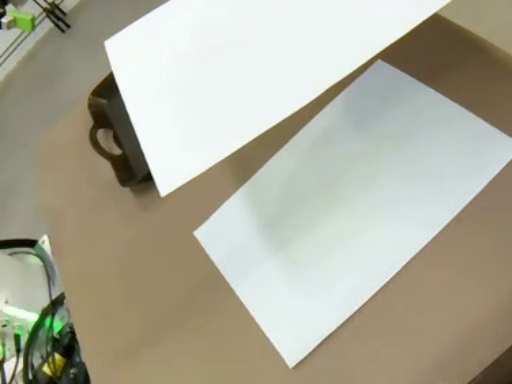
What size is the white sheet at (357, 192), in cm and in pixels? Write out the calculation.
True span ≈ 29.3 cm
Opposite edges: (243, 302), (452, 102)
Apparent span = sqrt((452 - 243)^2 + (302 - 102)^2) = 289 px
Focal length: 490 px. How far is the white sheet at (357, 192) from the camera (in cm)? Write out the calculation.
Depth = focal length * true span / apparent span = 490 * 29.3 / 289 = 49.7 cm
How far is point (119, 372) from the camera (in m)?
0.523
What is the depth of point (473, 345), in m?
0.371
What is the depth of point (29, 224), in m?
2.375
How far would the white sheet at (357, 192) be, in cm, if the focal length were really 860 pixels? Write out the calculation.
Depth = focal length * true span / apparent span = 860 * 29.3 / 289 = 87.2 cm
